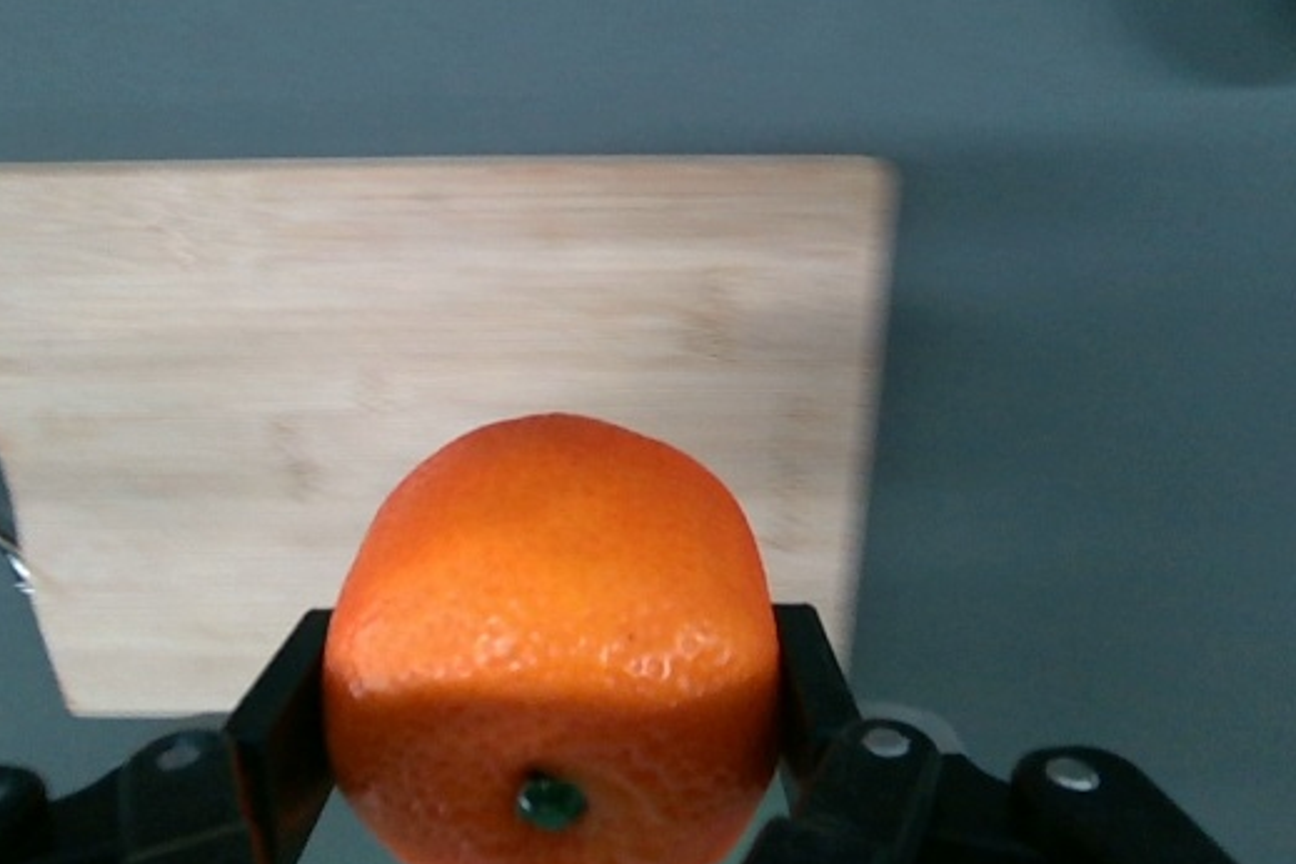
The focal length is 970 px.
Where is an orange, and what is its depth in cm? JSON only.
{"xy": [553, 650], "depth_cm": 12.2}
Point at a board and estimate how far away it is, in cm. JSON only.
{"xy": [213, 350], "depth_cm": 34.6}
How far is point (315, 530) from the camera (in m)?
0.376
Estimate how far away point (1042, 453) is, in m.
0.377
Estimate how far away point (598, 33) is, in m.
0.317
